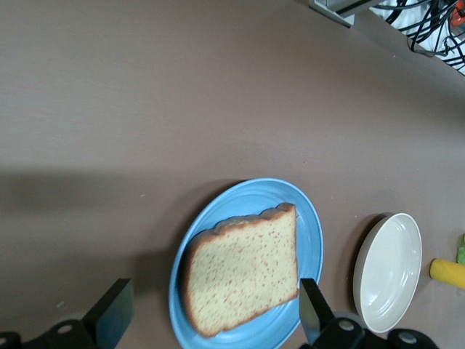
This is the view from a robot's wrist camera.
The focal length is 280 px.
### How much do the fingers need to go left or right to get in line with the bread at (243, 265)?
Right by 1.9 cm

### Compute the depth of the bread at (243, 265) in camera coordinates.
About 28.7 cm

